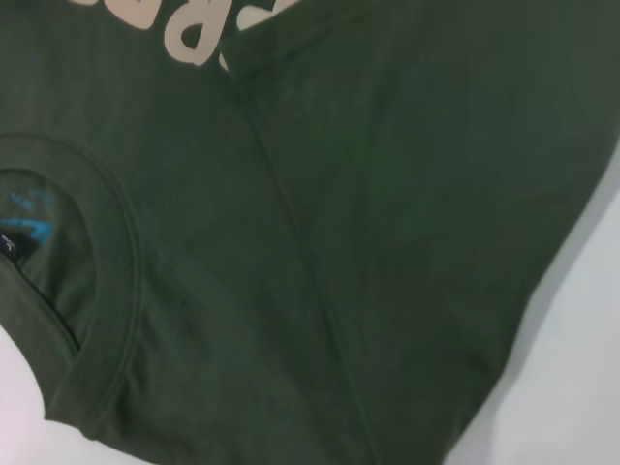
the collar @ [108, 291]–the spot at [360, 240] distance: 127 mm
the spot at [302, 258] depth: 267 mm
the collar @ [108, 291] camera distance: 288 mm
the spot at [309, 186] ↔ the spot at [352, 176] distance: 20 mm
camera-nearest of the spot at [165, 95] and the spot at [360, 240]: The spot at [360, 240]
3D dist the spot at [457, 23] to the spot at [302, 258]: 127 mm
